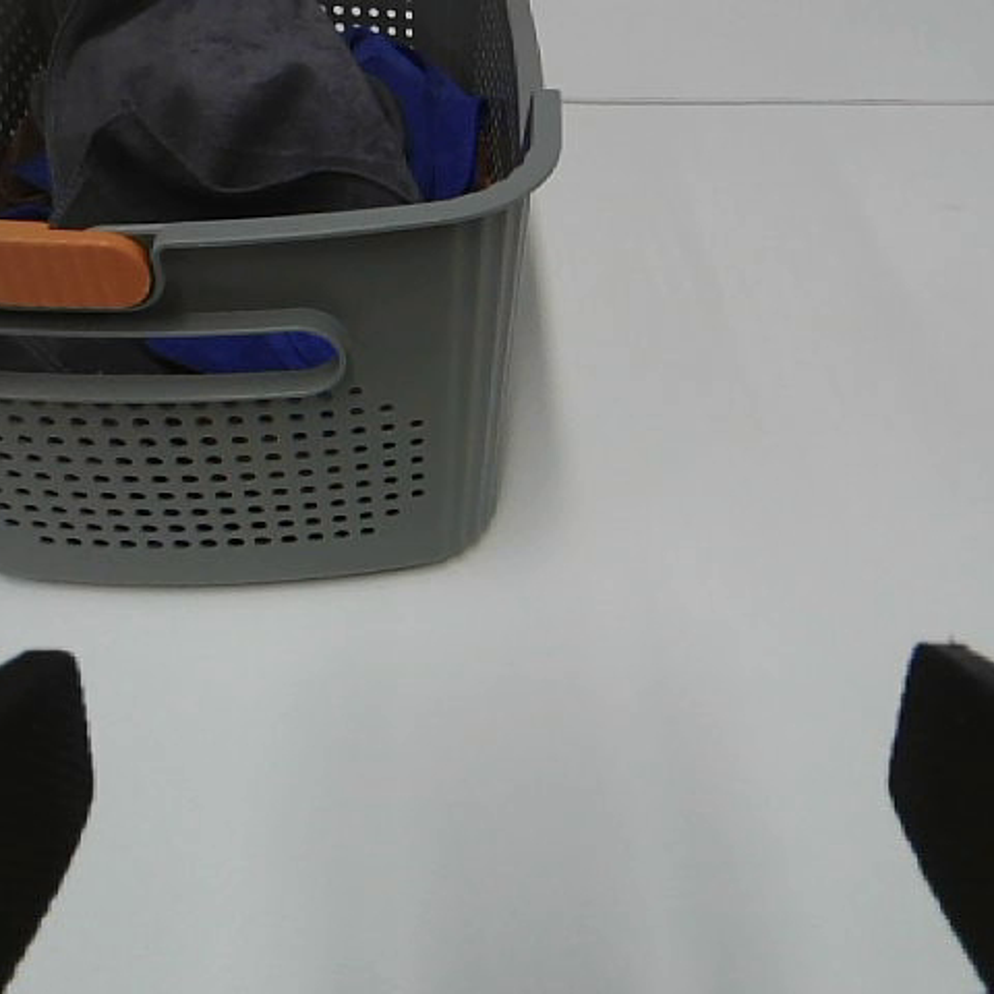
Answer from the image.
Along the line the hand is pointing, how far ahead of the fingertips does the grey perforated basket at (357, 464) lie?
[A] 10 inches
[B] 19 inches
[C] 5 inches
[A]
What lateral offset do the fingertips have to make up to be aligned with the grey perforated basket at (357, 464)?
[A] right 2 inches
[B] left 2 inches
[B]
